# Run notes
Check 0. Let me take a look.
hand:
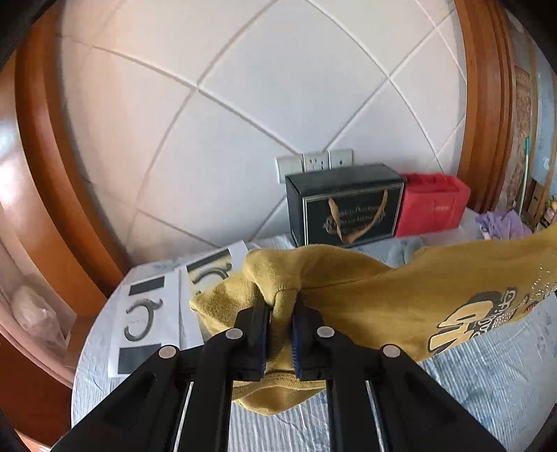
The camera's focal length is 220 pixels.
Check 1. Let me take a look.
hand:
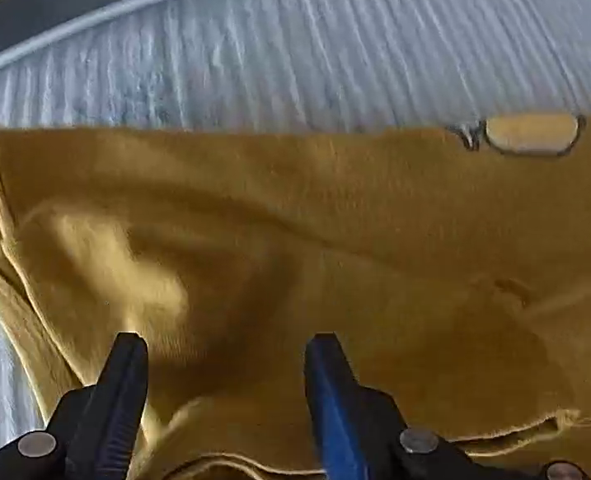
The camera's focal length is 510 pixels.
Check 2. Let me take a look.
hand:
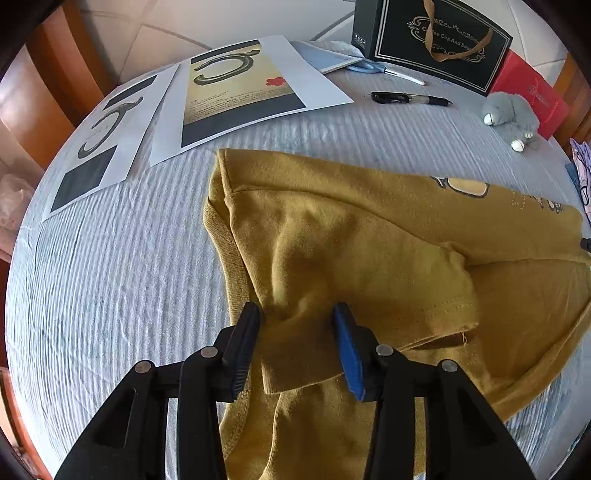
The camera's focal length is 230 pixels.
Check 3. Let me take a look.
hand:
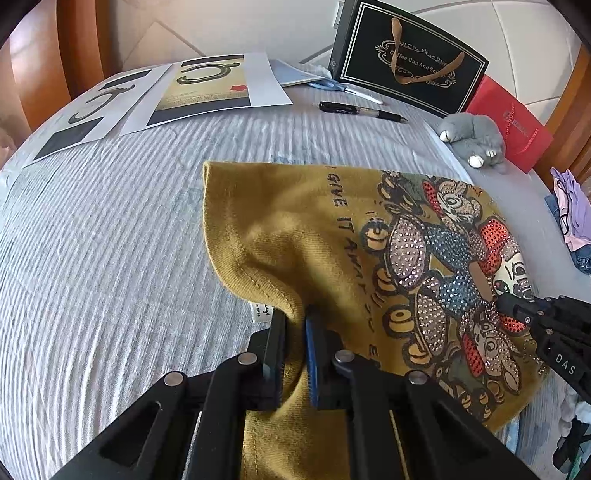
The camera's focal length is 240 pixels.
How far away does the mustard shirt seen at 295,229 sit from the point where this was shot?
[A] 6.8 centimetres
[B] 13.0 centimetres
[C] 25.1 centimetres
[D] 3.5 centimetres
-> [B] 13.0 centimetres
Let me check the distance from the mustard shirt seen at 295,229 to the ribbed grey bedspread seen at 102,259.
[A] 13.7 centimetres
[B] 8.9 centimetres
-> [A] 13.7 centimetres
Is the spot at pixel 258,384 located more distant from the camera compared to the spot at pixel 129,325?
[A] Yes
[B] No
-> [B] No
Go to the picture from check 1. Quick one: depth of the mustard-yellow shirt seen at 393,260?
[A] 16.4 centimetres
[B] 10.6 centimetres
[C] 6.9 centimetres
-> [A] 16.4 centimetres
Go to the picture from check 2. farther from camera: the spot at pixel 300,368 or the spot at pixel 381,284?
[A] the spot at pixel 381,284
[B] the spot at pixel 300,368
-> [A] the spot at pixel 381,284
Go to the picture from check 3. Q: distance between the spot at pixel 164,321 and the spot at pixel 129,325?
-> 2.4 centimetres
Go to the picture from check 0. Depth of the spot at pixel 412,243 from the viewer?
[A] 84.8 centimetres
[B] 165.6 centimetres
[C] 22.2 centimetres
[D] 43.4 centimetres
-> [D] 43.4 centimetres
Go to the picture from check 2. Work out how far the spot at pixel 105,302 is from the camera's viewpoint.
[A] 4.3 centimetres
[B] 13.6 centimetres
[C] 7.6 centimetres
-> [B] 13.6 centimetres
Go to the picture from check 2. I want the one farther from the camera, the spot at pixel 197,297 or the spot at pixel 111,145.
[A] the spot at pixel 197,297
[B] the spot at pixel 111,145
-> [B] the spot at pixel 111,145
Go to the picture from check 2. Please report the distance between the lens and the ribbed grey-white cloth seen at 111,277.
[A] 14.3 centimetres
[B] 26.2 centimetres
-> [A] 14.3 centimetres
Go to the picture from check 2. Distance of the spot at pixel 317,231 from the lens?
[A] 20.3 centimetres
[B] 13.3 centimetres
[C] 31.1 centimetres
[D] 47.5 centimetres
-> [B] 13.3 centimetres
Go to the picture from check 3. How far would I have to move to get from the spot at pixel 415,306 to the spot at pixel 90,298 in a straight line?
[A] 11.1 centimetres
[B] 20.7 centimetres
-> [B] 20.7 centimetres
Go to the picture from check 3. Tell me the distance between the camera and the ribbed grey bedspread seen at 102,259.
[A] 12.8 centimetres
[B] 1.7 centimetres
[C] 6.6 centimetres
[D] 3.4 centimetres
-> [A] 12.8 centimetres
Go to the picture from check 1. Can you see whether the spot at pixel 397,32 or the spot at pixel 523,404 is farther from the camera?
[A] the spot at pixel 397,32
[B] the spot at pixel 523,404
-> [A] the spot at pixel 397,32
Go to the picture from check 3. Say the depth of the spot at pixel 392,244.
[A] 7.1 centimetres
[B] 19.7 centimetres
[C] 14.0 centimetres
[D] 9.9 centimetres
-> [C] 14.0 centimetres
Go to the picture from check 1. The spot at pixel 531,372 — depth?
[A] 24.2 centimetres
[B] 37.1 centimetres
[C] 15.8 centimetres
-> [C] 15.8 centimetres
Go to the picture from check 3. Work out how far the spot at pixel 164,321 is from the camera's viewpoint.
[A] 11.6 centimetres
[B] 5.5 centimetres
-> [A] 11.6 centimetres
